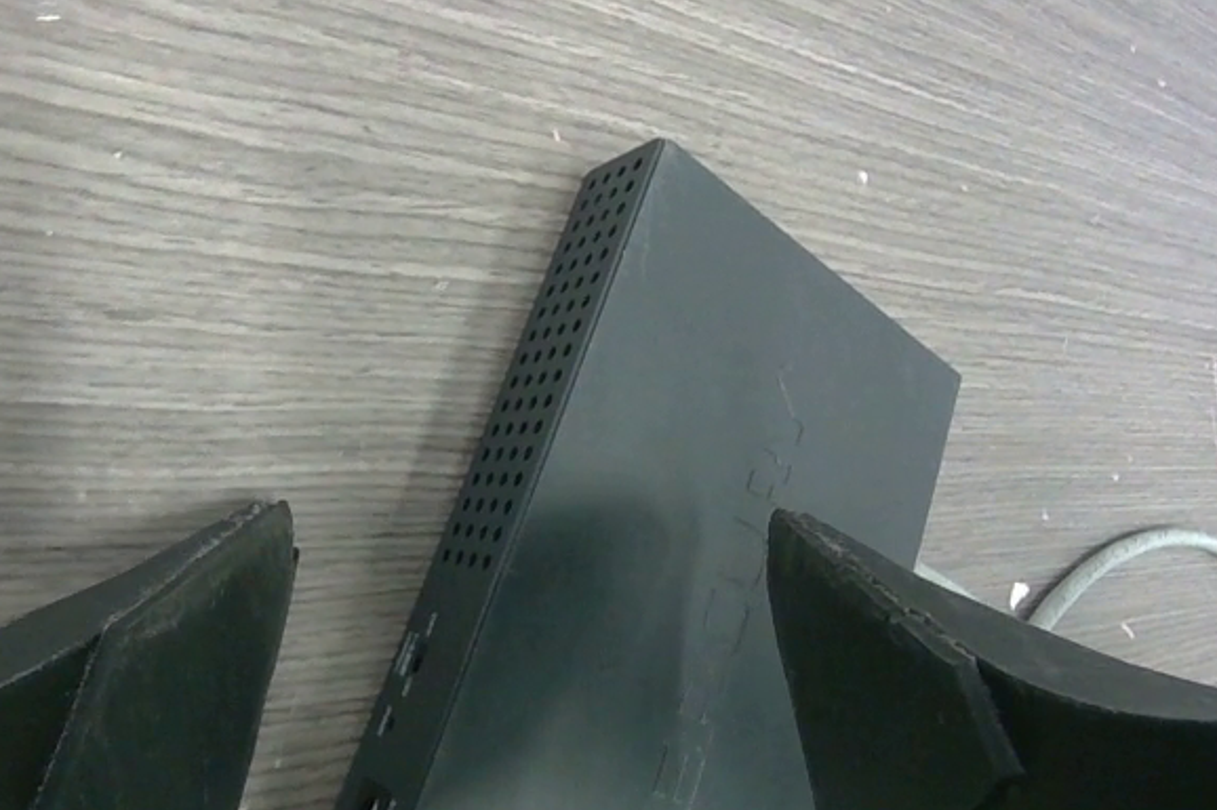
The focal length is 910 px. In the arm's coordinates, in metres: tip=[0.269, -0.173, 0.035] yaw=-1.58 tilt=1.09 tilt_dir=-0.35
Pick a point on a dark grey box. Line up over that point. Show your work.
Dark grey box: pixel (575, 790)
Going straight down, the gripper lands at: (525, 535)
Error right in the image ≈ 0.012 m
Error up in the image ≈ -0.043 m
Image right, in the arm's axes = (cos(yaw), sin(yaw)) = (cos(-1.58), sin(-1.58)) = (-0.009, -1.000)
Image up, in the arm's axes = (-sin(yaw), cos(yaw)) = (1.000, -0.009)
Move = error right * image right + error up * image up = 0.012 * (-0.009, -1.000) + (-0.043) * (1.000, -0.009) = (-0.043, -0.012) m
New position = tip + move = (0.269, -0.173) + (-0.043, -0.012) = (0.226, -0.185) m
Distance to move = sqrt((-0.043)^2 + (-0.012)^2) = 0.045 m
Lined up before moving (within 0.02 m)? 0.045 >= 0.02, so no
